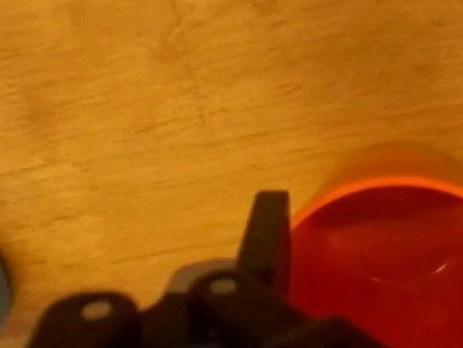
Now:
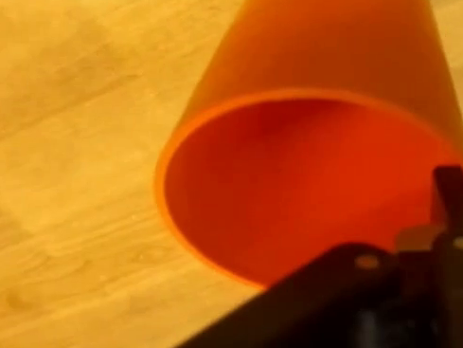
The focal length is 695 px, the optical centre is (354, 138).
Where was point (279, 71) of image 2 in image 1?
moved
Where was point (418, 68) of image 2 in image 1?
moved
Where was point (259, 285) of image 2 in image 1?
moved
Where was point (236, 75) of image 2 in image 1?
moved
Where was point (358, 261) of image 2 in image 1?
on the gripper
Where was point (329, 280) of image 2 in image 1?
on the gripper
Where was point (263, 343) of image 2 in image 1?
on the gripper
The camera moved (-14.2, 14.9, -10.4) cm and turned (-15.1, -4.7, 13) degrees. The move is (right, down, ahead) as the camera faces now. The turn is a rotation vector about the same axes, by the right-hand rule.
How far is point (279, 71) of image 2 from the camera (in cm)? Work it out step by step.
Match in image 1: it moved, so can't triangulate
Depth ≈ 14.9 cm
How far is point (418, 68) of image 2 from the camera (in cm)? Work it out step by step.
Match in image 1: it moved, so can't triangulate
Depth ≈ 17.0 cm
